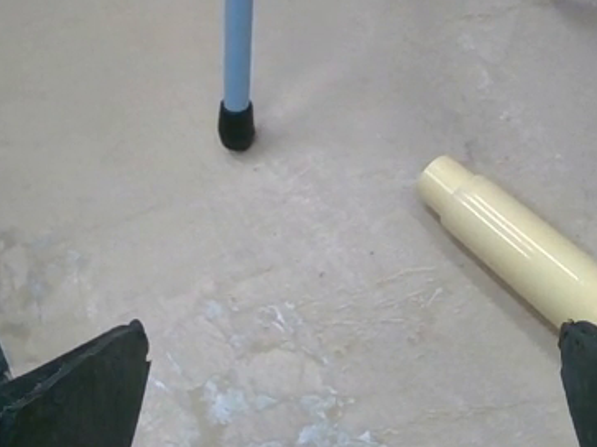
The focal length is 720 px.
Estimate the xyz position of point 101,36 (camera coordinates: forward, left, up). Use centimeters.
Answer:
(45.0, 12.2, 11.7)

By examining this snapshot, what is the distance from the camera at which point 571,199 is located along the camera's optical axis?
0.332m

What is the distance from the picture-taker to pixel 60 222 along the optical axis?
0.409 metres

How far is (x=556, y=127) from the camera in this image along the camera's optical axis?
13.64 inches

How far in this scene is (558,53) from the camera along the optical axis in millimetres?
360

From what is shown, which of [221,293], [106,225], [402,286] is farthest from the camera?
[106,225]

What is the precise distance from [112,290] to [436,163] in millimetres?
181

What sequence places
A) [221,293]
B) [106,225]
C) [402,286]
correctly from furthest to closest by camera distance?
[106,225]
[221,293]
[402,286]

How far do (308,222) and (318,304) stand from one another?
0.043m

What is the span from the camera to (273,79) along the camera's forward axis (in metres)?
0.403

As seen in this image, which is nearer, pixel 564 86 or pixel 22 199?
pixel 564 86

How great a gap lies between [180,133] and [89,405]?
30.2 centimetres

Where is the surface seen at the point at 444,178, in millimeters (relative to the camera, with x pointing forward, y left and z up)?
(325, -68, 21)

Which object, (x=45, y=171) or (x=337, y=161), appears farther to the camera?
(x=45, y=171)

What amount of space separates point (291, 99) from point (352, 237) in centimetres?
9.0

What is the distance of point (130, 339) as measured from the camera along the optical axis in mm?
142

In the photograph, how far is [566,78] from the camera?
0.354 meters

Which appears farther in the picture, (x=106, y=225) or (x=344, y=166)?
(x=106, y=225)

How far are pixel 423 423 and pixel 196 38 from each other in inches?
10.05

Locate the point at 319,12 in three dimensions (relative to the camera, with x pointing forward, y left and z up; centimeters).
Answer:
(41.1, -1.3, 12.4)

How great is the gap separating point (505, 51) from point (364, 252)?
0.132m

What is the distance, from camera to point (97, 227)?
401 millimetres

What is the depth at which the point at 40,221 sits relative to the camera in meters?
0.413
